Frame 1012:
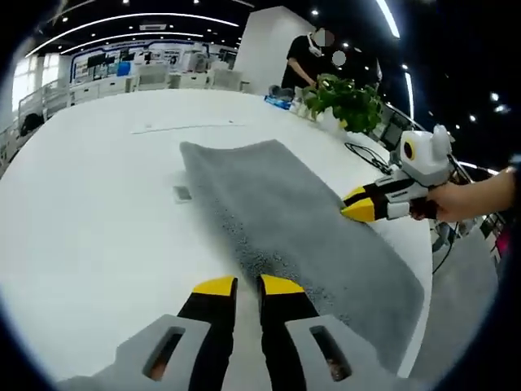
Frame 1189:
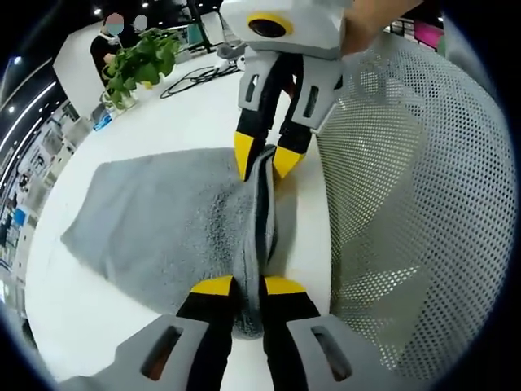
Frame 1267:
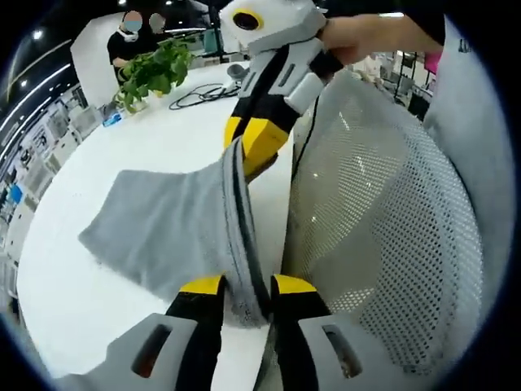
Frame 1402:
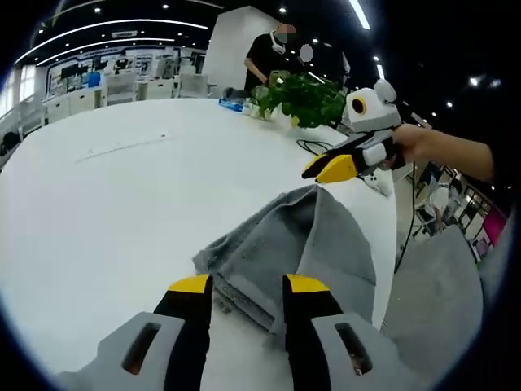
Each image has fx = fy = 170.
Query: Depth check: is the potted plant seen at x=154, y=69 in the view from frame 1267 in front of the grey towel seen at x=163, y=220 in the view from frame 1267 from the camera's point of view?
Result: No.
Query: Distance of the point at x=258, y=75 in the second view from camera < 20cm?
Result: Yes.
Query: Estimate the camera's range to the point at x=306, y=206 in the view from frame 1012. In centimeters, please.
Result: Roughly 20.0cm.
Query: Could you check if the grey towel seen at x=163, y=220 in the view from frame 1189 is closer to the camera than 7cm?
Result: No.
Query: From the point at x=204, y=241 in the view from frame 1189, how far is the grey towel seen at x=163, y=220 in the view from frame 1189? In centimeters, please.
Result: Roughly 5.4cm.
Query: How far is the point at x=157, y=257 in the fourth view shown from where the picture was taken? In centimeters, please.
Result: Roughly 15.8cm.
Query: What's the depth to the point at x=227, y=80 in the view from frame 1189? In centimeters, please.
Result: Roughly 42.3cm.
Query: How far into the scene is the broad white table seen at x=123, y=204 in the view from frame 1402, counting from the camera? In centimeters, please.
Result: Roughly 19.2cm.
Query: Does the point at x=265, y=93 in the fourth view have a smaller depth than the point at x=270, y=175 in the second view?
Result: No.
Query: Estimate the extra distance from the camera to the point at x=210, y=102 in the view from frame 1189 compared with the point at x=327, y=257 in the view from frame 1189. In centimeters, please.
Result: Roughly 20.7cm.
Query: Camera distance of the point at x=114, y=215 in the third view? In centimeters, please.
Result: Roughly 24.9cm.
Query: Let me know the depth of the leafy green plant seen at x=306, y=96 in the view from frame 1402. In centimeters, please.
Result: Roughly 56.8cm.
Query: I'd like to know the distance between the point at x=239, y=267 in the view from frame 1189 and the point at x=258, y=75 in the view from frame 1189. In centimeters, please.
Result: Roughly 15.6cm.
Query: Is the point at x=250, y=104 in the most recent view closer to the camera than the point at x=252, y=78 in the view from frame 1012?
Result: Yes.
